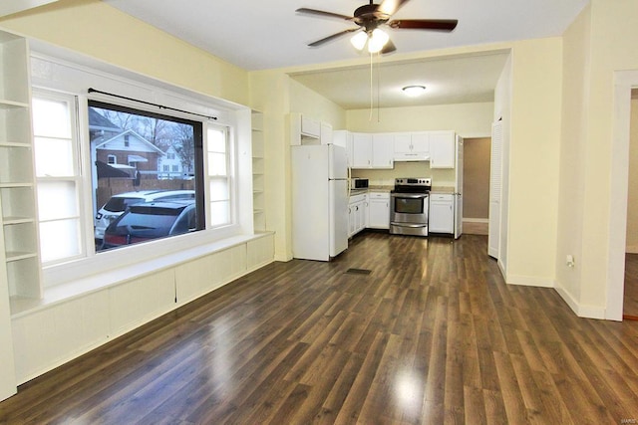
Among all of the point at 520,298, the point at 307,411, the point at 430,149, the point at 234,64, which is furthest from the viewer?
the point at 430,149

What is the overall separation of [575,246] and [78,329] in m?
4.35

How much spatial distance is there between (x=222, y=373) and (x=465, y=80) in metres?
5.52

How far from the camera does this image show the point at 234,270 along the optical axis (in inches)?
183

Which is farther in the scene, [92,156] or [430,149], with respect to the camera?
[430,149]

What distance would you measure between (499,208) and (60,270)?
5.18 m

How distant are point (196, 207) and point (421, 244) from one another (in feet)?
13.8

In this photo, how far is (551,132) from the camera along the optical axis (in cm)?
417

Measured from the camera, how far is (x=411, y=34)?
4055 millimetres

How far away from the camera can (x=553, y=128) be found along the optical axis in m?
4.16

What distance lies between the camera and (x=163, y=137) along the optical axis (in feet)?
13.5

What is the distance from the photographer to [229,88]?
508 cm

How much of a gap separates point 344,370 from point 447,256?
3928mm

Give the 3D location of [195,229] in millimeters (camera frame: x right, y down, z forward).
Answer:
(-1545, 213, 4637)

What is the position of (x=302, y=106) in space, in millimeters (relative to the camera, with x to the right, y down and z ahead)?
(-274, -1760, 6152)

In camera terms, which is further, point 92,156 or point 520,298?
point 520,298

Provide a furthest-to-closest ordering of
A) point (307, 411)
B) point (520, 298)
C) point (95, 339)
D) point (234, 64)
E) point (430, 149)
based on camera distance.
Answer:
point (430, 149), point (234, 64), point (520, 298), point (95, 339), point (307, 411)

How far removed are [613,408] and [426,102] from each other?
6554mm

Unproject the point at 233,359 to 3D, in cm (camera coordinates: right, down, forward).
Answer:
(-61, 106, 266)

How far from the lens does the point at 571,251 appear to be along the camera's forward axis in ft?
12.1

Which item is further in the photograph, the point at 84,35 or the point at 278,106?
the point at 278,106

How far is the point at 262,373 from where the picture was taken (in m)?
2.47

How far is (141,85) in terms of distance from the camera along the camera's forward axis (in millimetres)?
3633
